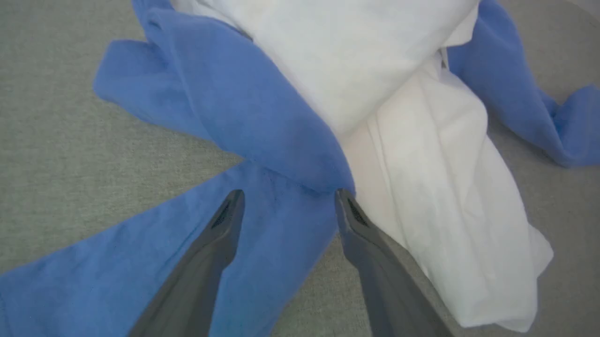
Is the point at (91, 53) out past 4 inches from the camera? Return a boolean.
true
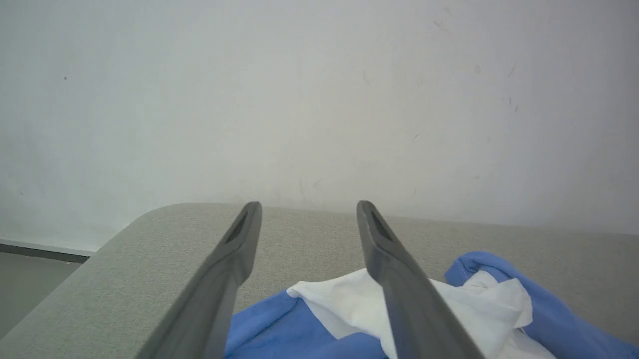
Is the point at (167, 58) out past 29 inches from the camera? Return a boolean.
false
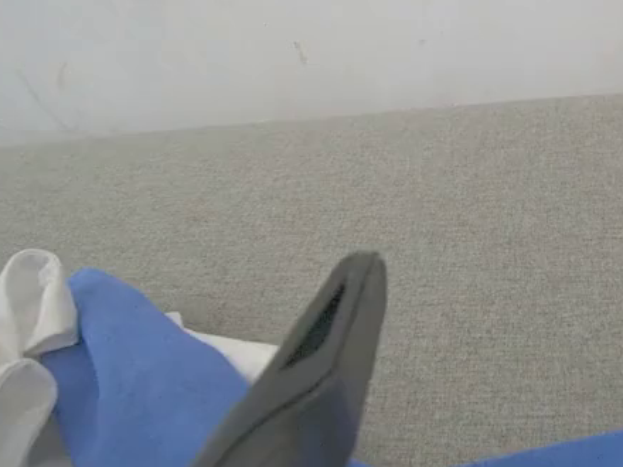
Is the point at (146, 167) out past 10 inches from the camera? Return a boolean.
true
